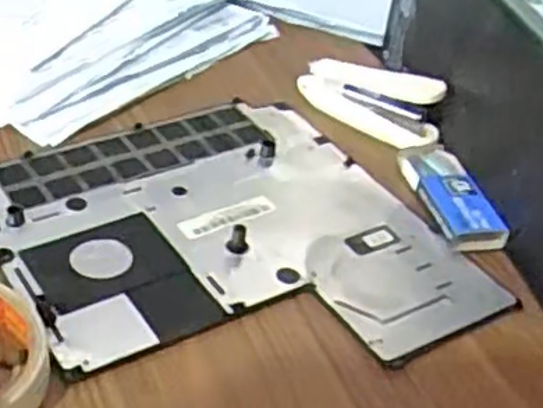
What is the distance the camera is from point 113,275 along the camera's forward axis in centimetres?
39.5

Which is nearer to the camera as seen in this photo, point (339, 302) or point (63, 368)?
point (63, 368)

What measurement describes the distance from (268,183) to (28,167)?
0.435 feet

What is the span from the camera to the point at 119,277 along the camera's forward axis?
39.3 cm

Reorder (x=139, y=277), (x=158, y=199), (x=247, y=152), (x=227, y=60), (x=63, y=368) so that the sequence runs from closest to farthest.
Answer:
(x=63, y=368) < (x=139, y=277) < (x=158, y=199) < (x=247, y=152) < (x=227, y=60)

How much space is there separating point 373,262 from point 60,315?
159 mm

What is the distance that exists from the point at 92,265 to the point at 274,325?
0.09 meters

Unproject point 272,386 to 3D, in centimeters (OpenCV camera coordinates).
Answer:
(0.0, 8.1, 36.7)

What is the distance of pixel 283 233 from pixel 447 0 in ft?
0.58

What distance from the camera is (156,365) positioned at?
36.1cm

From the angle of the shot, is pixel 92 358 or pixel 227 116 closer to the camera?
pixel 92 358

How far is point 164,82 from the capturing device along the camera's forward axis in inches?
21.39

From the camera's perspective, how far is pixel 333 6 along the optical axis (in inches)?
27.24

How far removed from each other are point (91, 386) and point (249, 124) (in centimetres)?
22.1

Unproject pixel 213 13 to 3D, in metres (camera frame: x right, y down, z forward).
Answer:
(-0.042, -0.137, 0.608)

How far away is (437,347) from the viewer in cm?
38.9

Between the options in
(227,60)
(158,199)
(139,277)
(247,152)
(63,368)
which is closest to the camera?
(63,368)

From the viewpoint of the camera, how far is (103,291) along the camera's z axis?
386 millimetres

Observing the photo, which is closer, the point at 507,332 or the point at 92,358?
the point at 92,358

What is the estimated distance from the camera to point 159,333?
37.2 cm

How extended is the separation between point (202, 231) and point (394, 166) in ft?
0.44

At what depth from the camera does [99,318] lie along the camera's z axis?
1.222ft

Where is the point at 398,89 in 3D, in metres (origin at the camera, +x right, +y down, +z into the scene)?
(0.075, -0.067, 0.508)
